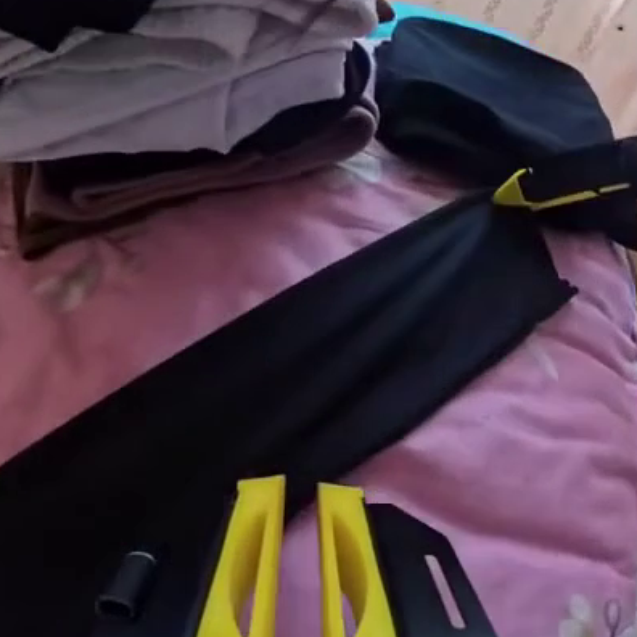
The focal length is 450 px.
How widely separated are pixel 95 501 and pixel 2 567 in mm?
60

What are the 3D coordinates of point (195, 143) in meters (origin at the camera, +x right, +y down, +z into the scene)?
(-0.077, -0.117, 0.292)

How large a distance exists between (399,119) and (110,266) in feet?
0.869

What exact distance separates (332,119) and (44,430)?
272 millimetres

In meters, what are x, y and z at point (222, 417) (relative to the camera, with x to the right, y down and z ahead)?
(-0.050, 0.050, 0.229)

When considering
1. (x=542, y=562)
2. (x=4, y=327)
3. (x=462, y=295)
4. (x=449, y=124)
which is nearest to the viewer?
(x=542, y=562)

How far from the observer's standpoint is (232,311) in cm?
28.1

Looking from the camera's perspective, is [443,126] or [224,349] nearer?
[224,349]

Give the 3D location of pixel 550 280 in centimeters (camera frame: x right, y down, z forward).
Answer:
(18.6, -4.1, 35.1)

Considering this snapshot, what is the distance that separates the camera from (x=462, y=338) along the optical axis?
28.9 centimetres

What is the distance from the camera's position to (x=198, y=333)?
10.57 inches

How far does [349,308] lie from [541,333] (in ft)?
0.484

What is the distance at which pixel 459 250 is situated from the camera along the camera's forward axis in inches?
13.49

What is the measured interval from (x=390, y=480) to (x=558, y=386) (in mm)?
147

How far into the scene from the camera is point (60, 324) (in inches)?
10.36

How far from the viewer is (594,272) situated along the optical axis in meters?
0.382

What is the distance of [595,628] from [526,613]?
0.055 metres

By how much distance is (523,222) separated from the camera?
1.265 ft

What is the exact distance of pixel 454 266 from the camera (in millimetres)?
330

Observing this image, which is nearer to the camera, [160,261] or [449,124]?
[160,261]

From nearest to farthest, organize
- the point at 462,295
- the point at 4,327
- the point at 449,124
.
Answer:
the point at 4,327
the point at 462,295
the point at 449,124

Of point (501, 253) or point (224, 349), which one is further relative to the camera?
point (501, 253)

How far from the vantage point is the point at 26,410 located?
225 mm
